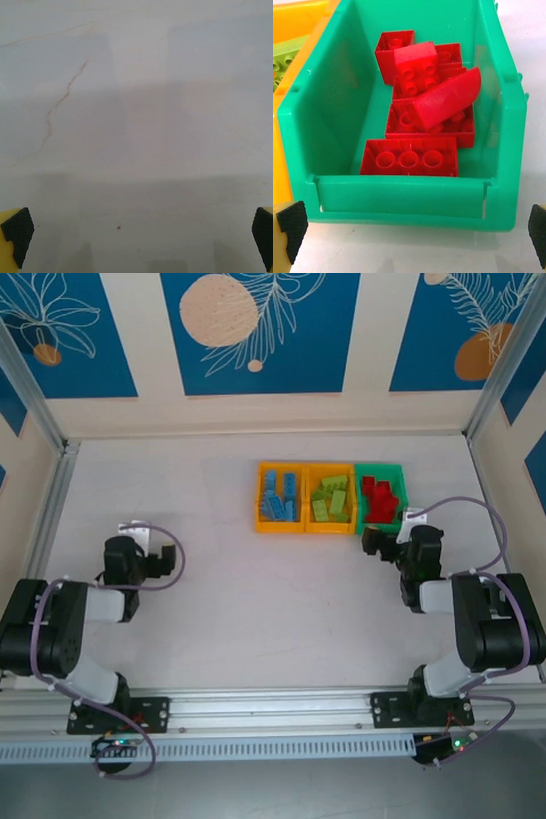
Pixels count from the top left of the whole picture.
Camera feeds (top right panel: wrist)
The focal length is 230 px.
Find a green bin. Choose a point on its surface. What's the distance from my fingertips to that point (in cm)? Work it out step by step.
Where the fingertips would meet: pixel (417, 215), depth ≈ 9.4 cm
Green bin: pixel (404, 197), depth ≈ 12.1 cm
Ahead = object depth − fingertip depth = 12.1 − 9.4 = 2.7 cm
Right of the fingertips ≈ -0.7 cm
Down from the fingertips ≈ 0.0 cm
Straight-line distance = √(ahead² + right² + down²) = √(2.7² + (-0.7)² + 0.0²) = 2.8 cm
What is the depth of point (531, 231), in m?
0.093
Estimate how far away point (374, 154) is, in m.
0.163
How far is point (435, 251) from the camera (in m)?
0.139
